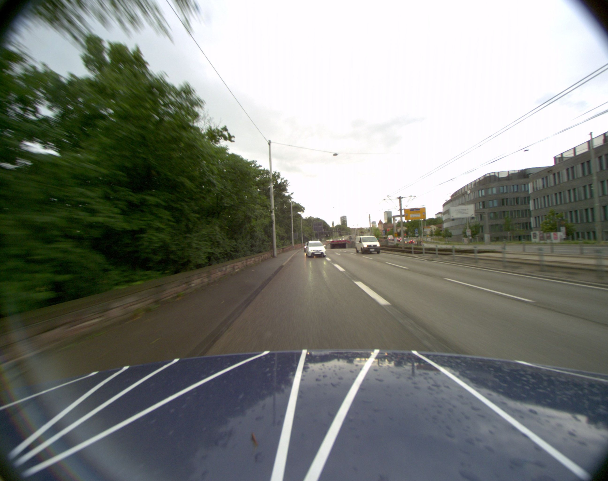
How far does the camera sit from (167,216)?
663 cm

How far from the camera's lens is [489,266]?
36.6 feet

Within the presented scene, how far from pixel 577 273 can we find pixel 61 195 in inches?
626

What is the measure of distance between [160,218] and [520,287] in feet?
37.9

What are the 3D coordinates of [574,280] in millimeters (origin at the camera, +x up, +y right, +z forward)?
(-1283, 9271, 7355)

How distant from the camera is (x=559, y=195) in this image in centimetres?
3830

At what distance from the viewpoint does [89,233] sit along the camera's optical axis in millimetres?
5082

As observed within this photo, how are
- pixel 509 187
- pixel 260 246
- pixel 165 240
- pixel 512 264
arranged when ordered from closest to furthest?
pixel 165 240
pixel 512 264
pixel 260 246
pixel 509 187

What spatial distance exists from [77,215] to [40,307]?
190 centimetres

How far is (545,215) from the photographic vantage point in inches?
1635

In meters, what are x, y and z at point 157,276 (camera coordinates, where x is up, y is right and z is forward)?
(-1.12, -4.87, 7.07)

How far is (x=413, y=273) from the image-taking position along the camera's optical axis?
1042cm

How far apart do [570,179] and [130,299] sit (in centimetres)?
5868

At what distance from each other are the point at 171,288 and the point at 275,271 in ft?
20.9

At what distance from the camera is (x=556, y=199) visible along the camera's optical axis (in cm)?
3894

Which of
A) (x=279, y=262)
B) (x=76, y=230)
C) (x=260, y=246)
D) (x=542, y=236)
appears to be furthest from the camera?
(x=542, y=236)

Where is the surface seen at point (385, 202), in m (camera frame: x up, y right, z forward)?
(5.95, 11.78, 31.20)

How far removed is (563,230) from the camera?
110 ft

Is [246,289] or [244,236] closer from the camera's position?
[246,289]

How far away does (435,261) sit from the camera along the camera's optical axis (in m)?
14.4

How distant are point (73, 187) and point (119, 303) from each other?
9.26ft

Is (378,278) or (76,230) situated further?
(378,278)

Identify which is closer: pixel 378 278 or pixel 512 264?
pixel 378 278
